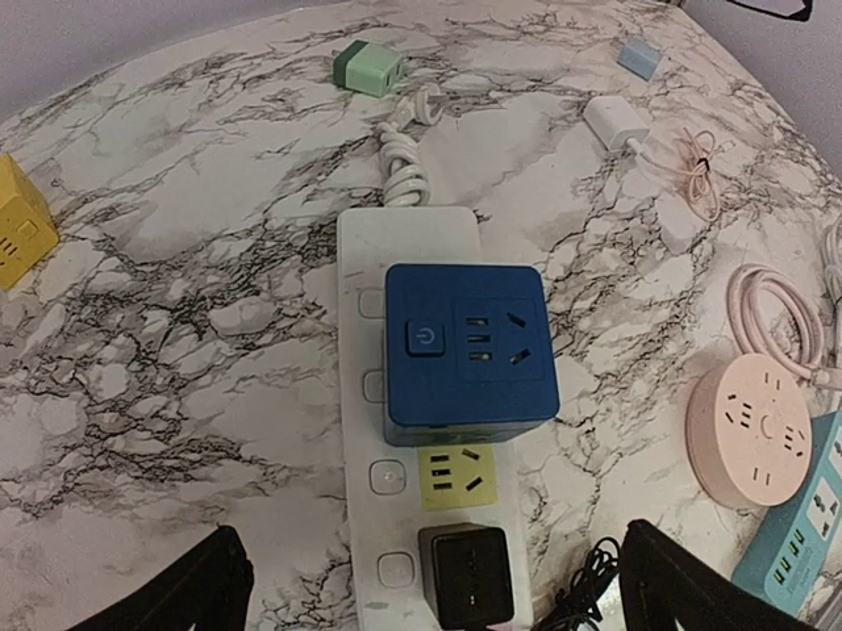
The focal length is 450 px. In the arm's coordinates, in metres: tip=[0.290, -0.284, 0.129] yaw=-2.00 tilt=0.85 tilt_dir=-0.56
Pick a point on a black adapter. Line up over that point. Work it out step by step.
Black adapter: pixel (466, 572)
Going straight down, the gripper lands at: (404, 532)
Offset right in the picture ≈ 0.017 m
Offset up in the picture ≈ -0.011 m
Picture right, in the arm's axes = (cos(yaw), sin(yaw)) = (cos(-2.00), sin(-2.00)) = (-0.416, -0.909)
Picture up, in the arm's axes = (-sin(yaw), cos(yaw)) = (0.909, -0.416)
Move = offset right × picture right + offset up × picture up = 0.017 × (-0.416, -0.909) + (-0.011) × (0.909, -0.416) = (-0.017, -0.011) m
Target = tip + move = (0.290, -0.284) + (-0.017, -0.011) = (0.273, -0.295) m
Length of the move = √((-0.017)² + (-0.011)²) = 0.02025 m
Lined up to begin with (within 0.02 m)? 0.02025 ≥ 0.02, so no
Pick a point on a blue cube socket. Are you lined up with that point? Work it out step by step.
Blue cube socket: pixel (469, 342)
Going straight down, the gripper lands at: (404, 532)
Offset right in the picture ≈ 0.018 m
Offset up in the picture ≈ 0.067 m
Picture right, in the arm's axes = (cos(yaw), sin(yaw)) = (cos(-2.00), sin(-2.00)) = (-0.416, -0.909)
Picture up, in the arm's axes = (-sin(yaw), cos(yaw)) = (0.909, -0.416)
Move = offset right × picture right + offset up × picture up = 0.018 × (-0.416, -0.909) + 0.067 × (0.909, -0.416) = (0.053, -0.044) m
Target = tip + move = (0.290, -0.284) + (0.053, -0.044) = (0.343, -0.328) m
Length of the move = √(0.053² + (-0.044)²) = 0.069 m
Lined up (within 0.02 m)? 0.069 ≥ 0.02, so no
